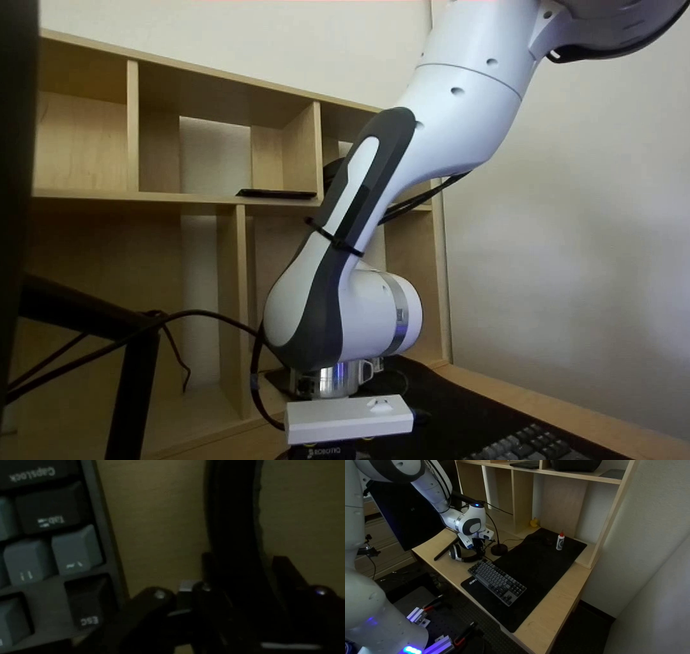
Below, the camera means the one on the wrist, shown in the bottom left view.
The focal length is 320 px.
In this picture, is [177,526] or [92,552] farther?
[177,526]

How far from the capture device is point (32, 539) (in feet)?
0.46

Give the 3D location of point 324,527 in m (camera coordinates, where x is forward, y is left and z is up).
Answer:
(0.168, -0.083, 0.016)

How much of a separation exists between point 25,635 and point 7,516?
2.15 inches

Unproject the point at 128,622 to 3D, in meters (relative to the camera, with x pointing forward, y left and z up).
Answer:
(0.108, 0.014, -0.022)

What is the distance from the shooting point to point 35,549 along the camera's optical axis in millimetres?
135

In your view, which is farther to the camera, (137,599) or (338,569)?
(338,569)

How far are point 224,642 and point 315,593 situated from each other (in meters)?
0.05

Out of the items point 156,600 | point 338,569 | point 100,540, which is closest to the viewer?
point 156,600

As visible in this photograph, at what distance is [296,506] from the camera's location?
0.16 meters

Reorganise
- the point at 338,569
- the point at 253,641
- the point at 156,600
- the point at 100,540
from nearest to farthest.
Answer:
1. the point at 253,641
2. the point at 156,600
3. the point at 100,540
4. the point at 338,569

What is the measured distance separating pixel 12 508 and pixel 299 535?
0.460ft

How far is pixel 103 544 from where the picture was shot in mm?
148

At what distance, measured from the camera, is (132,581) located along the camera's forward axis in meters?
0.17

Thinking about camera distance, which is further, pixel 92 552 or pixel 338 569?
pixel 338 569

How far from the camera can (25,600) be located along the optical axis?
0.15m

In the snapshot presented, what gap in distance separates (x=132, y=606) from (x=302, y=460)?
114 mm

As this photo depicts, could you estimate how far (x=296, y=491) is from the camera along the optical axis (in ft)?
0.53

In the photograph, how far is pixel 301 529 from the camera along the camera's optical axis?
0.17 metres

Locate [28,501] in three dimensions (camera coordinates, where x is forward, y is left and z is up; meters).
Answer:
(0.132, 0.058, 0.023)

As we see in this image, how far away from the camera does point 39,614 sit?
0.500 ft

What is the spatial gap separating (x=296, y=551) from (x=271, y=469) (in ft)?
0.15

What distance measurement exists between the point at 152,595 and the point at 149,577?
0.158 feet
